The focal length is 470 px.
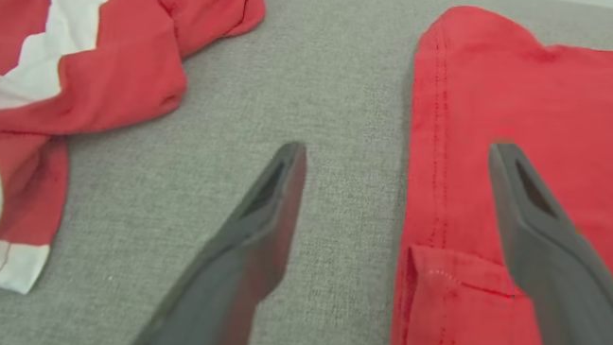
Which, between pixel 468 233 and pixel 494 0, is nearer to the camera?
pixel 468 233

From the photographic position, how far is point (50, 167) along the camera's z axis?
22.0 centimetres

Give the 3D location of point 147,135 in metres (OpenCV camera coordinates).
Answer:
(-0.075, -0.018, 0.236)

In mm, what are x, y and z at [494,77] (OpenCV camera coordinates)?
(107, -53, 249)

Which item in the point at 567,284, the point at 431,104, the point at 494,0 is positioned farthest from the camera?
the point at 494,0

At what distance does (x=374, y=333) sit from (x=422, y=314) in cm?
2.0

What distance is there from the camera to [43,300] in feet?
0.619

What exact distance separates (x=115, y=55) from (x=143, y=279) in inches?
4.36

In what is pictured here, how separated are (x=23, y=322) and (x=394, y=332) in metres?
0.129

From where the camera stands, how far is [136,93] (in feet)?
0.759

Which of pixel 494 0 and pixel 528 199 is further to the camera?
pixel 494 0

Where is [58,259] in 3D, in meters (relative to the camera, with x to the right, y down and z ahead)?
(-0.093, 0.032, 0.198)

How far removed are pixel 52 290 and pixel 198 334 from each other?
0.143 m

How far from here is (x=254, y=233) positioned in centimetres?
8.4

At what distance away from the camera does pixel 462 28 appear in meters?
0.265

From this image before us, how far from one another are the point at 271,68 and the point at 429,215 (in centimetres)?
13.4

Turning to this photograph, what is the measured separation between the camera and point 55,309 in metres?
0.186

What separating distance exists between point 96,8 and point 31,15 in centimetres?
3.2

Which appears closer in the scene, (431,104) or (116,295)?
(116,295)

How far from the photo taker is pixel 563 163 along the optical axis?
0.700ft

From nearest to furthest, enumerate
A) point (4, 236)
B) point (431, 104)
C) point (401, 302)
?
1. point (401, 302)
2. point (4, 236)
3. point (431, 104)

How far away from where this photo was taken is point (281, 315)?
7.02 inches

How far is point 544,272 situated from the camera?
71 mm
